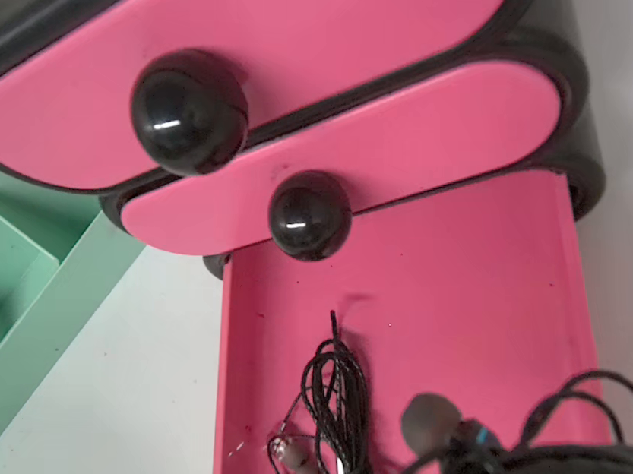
- est. distance the bottom drawer at pixel (448, 285) to the knob at pixel (190, 108) (centimeters): 14.7
- the knob at pixel (190, 108) grip opening (centimeters): 2.9
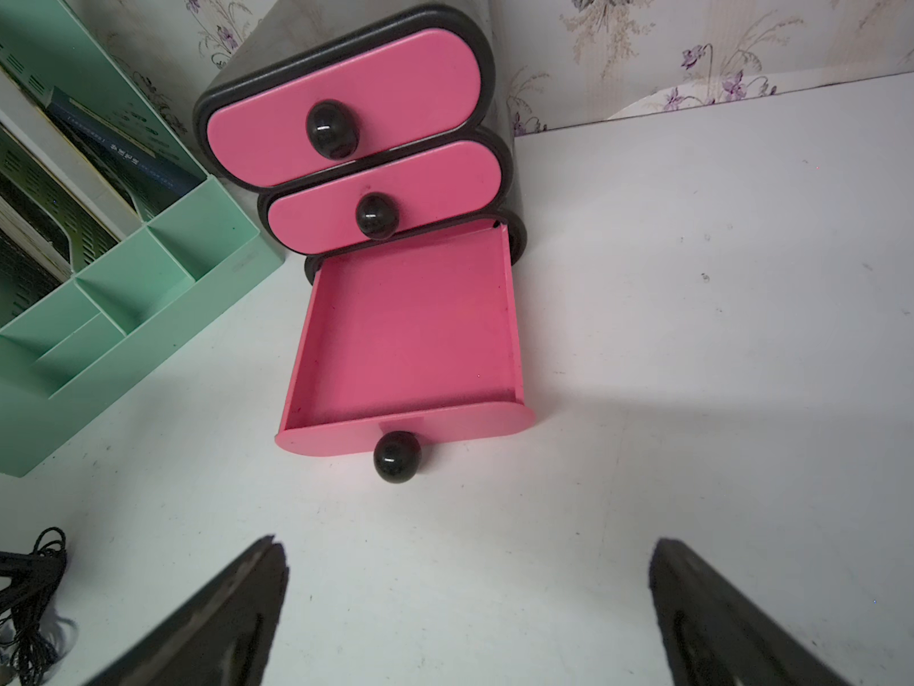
- est. distance the knob at pixel (332, 132) to the pink drawer at pixel (447, 182) (centimeters): 8.0
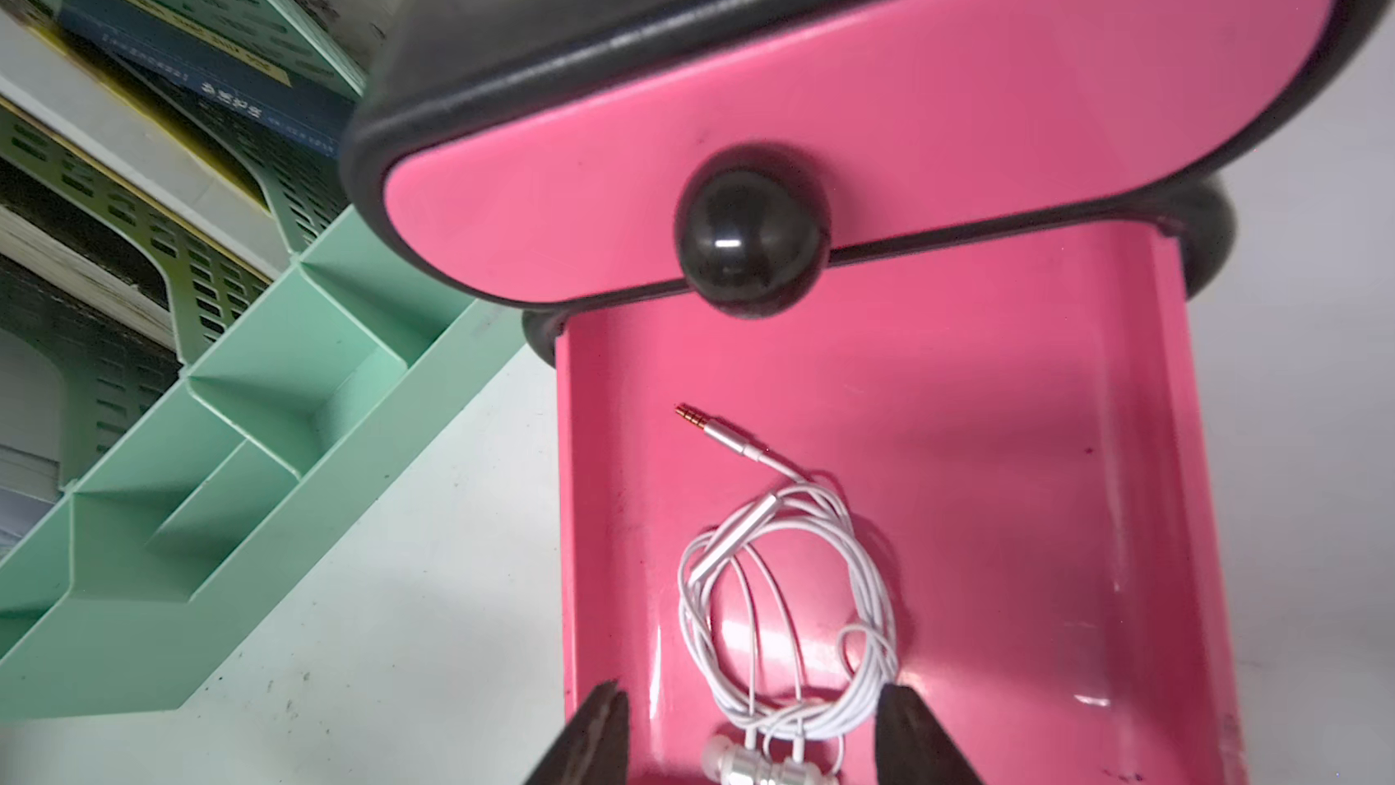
- est. distance the dark blue book at pixel (151, 37) to the black knob at pixel (748, 222) (centimeters): 41.7
